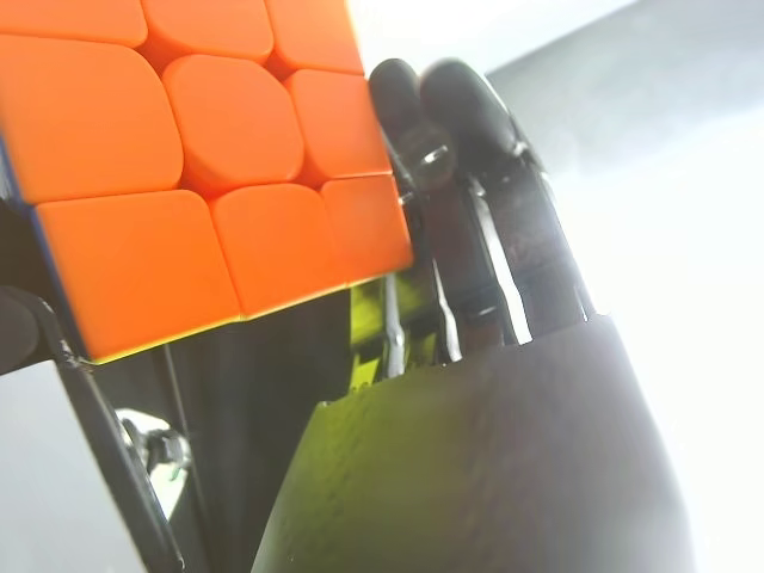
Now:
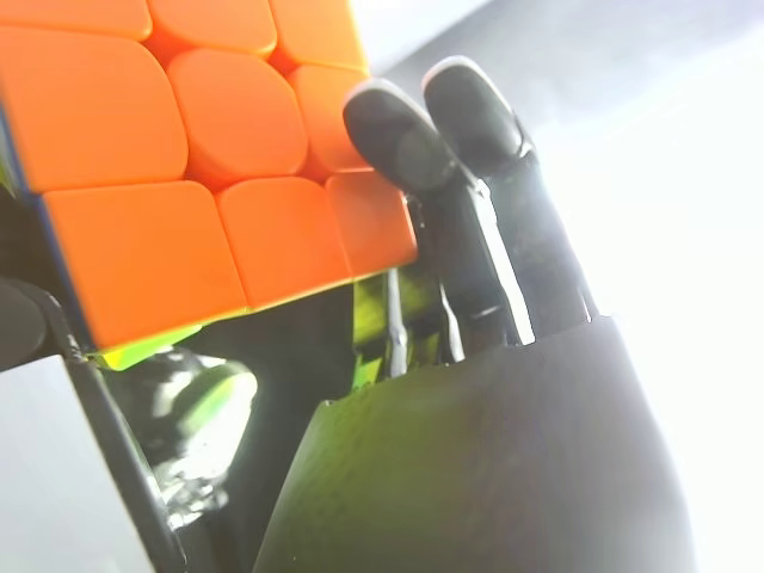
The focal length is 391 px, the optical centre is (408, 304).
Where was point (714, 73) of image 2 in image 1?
[731, 138]
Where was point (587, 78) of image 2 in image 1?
[610, 131]
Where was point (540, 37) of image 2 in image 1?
[567, 90]
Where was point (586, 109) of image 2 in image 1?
[608, 160]
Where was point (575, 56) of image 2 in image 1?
[600, 111]
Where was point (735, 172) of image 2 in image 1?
[747, 230]
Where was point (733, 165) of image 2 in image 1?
[745, 223]
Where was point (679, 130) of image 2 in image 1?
[696, 187]
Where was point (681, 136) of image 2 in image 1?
[697, 193]
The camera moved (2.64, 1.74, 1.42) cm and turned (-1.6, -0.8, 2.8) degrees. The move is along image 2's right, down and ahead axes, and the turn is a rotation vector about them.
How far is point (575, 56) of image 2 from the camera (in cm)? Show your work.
Same point in image 1: (600, 111)
Lens distortion: small
Without the rotation = (600, 111) rotated by (1.6, 0.8, -2.8) degrees = (600, 86)
Parallax in y = 86 - 56 = 30 px
Pixels from centre = 86 - 304 = -218 px
Depth = (focal length × move down - pixels from centre × move ahead) / parallax = (391 × 1.74 - (-218) × 1.42) / 30 = (680.34 - (-309.56)) / 30 = 989.9 / 30 = 33.0 cm
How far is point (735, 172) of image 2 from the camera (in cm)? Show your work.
Same point in image 1: (747, 230)
Lens distortion: small
Without the rotation = (747, 230) rotated by (1.6, 0.8, -2.8) degrees = (754, 201)
Parallax in y = 201 - 172 = 29 px
Pixels from centre = 201 - 304 = -103 px
Depth = (focal length × move down - pixels from centre × move ahead) / parallax = (391 × 1.74 - (-103) × 1.42) / 29 = (680.34 - (-146.26)) / 29 = 826.6 / 29 = 28.5 cm
